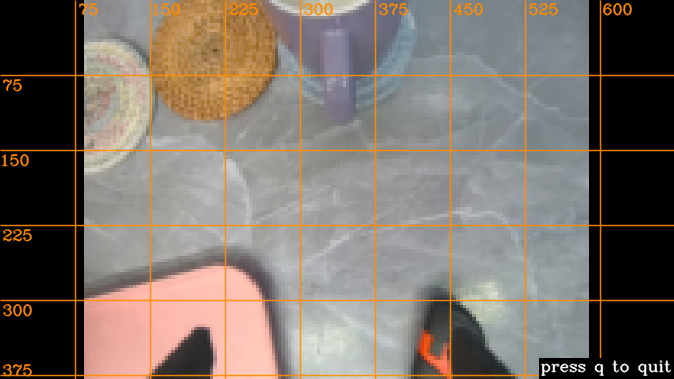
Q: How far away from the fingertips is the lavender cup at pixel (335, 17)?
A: 12.3cm.
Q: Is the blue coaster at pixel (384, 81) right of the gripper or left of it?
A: Right.
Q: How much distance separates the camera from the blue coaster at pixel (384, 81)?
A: 21.6cm.
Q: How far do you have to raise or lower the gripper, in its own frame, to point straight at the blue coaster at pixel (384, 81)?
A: 4.6cm up.
